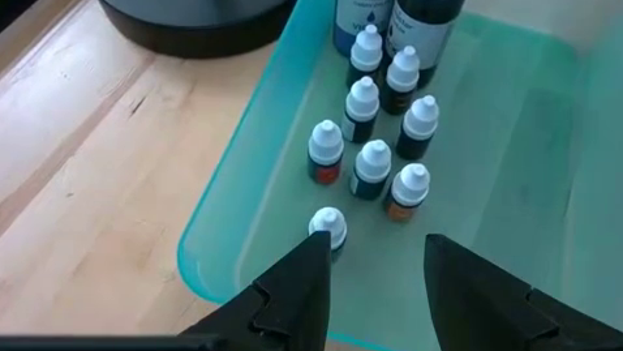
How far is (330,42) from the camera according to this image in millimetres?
283

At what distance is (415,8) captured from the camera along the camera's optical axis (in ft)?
0.70

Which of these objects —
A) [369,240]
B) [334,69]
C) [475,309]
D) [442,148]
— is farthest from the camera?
[334,69]

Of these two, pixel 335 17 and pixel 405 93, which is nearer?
pixel 405 93

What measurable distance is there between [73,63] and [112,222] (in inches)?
4.51

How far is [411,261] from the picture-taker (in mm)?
222

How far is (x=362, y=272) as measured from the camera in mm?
220

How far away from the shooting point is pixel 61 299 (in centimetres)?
21.7

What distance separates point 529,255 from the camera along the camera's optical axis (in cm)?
22.3

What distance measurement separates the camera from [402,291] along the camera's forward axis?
216mm

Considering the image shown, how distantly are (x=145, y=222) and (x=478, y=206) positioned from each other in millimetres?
185

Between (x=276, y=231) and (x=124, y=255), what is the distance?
0.08 m

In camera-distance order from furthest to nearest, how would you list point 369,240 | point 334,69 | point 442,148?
point 334,69 → point 442,148 → point 369,240

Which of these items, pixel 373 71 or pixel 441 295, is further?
pixel 373 71

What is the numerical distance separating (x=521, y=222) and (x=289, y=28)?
0.542 feet

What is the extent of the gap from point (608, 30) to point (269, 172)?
0.23 m

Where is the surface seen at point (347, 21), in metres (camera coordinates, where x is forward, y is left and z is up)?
(0.254, -0.022, 0.092)

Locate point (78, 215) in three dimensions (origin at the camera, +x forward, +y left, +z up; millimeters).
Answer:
(236, 124, -22)

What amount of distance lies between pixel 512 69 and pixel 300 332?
0.27 meters

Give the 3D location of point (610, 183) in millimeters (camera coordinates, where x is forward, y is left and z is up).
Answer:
(214, -162, -4)

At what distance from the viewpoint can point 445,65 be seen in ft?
0.91

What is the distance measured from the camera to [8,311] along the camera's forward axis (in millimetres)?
215
